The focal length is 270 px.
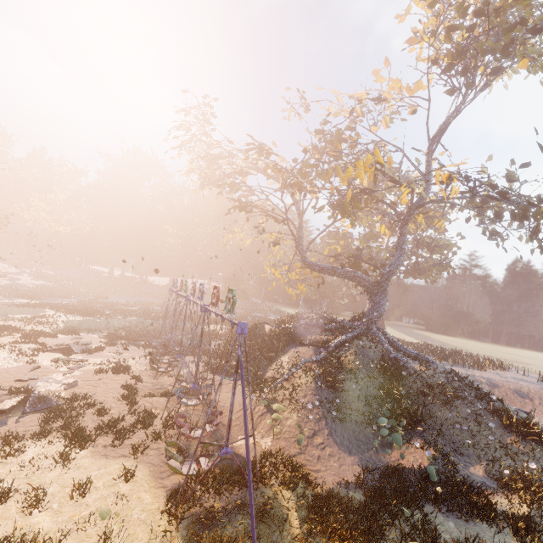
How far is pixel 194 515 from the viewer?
28.8 feet

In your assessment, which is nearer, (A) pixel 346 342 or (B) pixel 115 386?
(B) pixel 115 386

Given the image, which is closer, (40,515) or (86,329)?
(40,515)

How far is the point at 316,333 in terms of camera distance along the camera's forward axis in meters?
23.6

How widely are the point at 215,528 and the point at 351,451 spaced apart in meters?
8.09

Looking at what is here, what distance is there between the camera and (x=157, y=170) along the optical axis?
79.6 m

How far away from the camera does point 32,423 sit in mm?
12562

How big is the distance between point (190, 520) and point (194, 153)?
32.9m

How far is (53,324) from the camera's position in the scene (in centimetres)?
2953

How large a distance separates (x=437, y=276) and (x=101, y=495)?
165 feet

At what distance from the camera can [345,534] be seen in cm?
899

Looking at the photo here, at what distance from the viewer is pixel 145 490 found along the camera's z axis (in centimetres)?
959

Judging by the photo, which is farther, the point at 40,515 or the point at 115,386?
the point at 115,386

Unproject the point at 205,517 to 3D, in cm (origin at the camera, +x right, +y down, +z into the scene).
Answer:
(-215, 802, 887)

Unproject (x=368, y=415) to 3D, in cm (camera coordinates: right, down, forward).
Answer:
(573, 848, 1602)

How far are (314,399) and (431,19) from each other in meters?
27.7

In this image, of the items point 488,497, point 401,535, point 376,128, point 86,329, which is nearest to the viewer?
point 401,535

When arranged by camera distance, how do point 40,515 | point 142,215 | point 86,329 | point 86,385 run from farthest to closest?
point 142,215 > point 86,329 > point 86,385 > point 40,515

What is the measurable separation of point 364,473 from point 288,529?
16.0 feet

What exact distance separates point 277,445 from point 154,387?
973 cm

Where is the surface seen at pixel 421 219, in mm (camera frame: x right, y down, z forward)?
(17262, -6015, 31297)

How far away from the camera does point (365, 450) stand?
563 inches

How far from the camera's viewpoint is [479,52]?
58.7 ft
